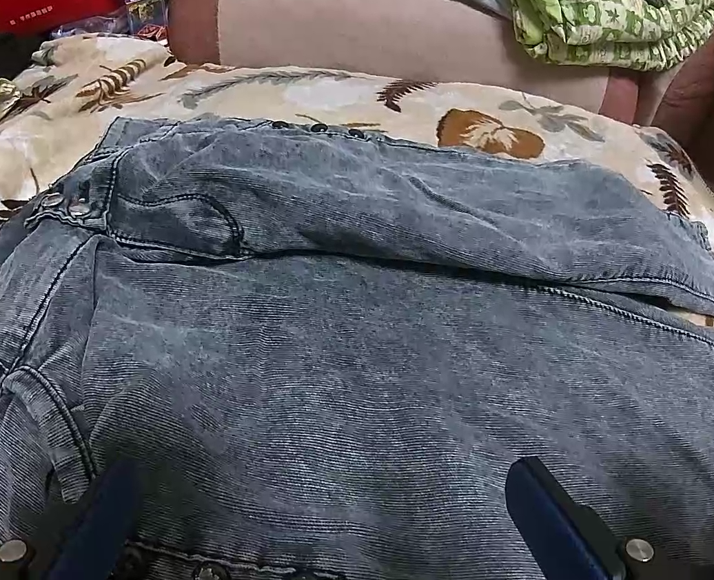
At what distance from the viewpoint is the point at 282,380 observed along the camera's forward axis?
180 millimetres

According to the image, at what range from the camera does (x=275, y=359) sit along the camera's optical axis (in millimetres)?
188

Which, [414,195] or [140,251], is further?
[414,195]

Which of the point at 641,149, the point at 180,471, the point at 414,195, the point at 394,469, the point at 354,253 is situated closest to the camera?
the point at 180,471

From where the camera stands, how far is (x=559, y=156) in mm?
422

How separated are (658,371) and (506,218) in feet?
0.47

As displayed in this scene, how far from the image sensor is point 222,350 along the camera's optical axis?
188 mm

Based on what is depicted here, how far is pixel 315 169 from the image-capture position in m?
0.25

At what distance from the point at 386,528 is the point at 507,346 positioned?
4.82 inches

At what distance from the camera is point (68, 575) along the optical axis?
51 mm

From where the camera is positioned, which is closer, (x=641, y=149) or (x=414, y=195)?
(x=414, y=195)

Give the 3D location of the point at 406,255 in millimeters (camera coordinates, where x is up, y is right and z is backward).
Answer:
(19, 27, -234)

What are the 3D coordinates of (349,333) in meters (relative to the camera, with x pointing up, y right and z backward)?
(-0.022, -0.004, -0.209)

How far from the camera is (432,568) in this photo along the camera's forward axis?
0.13 meters

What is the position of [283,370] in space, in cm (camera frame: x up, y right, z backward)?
(-3.6, -3.3, -18.4)

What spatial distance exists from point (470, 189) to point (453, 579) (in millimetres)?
262

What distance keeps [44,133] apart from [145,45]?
0.30 meters

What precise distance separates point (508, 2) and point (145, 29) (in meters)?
0.55

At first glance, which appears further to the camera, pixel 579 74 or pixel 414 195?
pixel 579 74

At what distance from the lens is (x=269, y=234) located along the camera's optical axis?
0.745ft

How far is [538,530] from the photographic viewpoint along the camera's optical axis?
84 mm

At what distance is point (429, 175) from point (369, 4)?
380 mm

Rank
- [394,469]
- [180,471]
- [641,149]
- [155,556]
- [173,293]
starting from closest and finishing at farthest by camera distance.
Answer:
[155,556]
[180,471]
[394,469]
[173,293]
[641,149]
